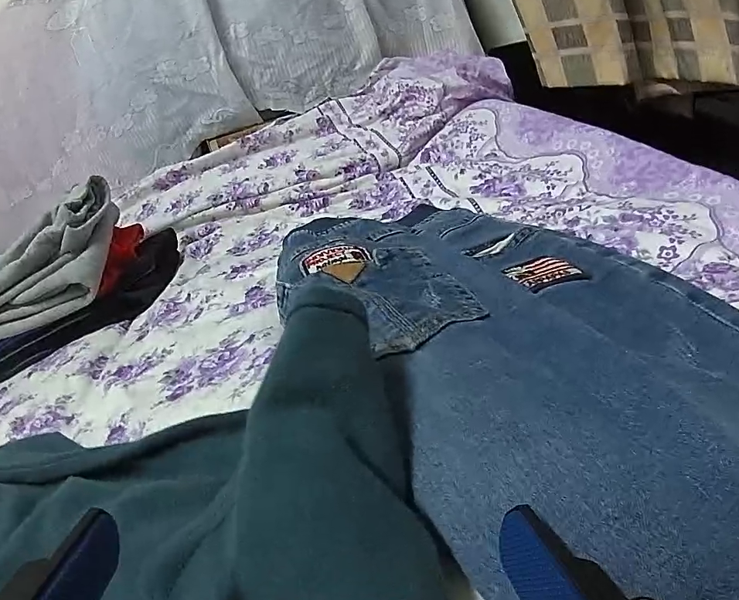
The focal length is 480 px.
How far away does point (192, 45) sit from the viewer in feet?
2.290

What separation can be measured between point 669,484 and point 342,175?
0.598 m

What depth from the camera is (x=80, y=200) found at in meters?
0.467

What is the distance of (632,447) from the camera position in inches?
4.46

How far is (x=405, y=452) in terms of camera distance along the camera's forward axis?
0.145m

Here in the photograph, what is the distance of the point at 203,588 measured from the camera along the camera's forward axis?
12.1 centimetres

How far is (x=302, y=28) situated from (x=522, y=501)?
2.723 ft

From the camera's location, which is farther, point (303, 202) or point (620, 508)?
point (303, 202)

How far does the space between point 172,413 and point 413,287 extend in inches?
6.01

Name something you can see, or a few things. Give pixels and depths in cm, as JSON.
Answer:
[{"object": "teal pants", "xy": [185, 548], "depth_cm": 13.7}]

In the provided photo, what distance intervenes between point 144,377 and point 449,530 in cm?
26.7

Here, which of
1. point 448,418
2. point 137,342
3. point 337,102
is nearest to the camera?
point 448,418

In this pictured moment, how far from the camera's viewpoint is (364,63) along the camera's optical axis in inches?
30.72

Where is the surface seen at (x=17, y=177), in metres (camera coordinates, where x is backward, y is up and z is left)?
(-0.745, 0.281, 0.686)

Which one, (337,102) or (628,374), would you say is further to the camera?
(337,102)

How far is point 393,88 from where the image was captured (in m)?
0.697

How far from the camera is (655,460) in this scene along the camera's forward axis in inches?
4.18

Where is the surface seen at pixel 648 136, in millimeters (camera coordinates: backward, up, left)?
(-453, 197, -317)
